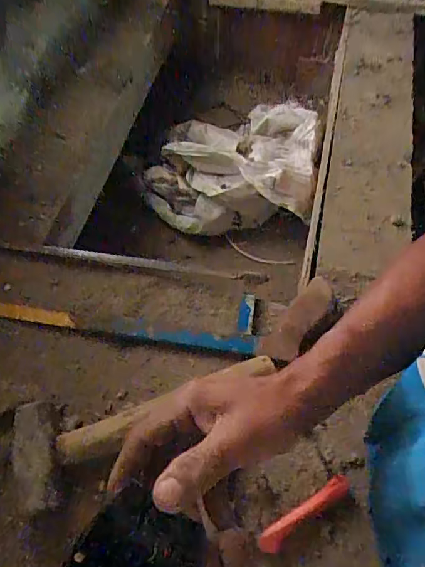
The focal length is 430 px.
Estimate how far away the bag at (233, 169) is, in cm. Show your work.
Edges: (142, 174), (317, 174)
True span ≈ 32.2 cm
Span in the image = 317 − 142 = 175 px
Distance from the camera = focal length × true span ÷ span in the image = 430 × 32.2 ÷ 175 = 79.1 cm
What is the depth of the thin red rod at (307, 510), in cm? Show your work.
Edges: (259, 549), (346, 478)
True span ≈ 10.3 cm
Span in the image = √((346 − 259)² + (549 − 478)²) = 112 px
Distance from the camera = focal length × true span ÷ span in the image = 430 × 10.3 ÷ 112 = 39.5 cm
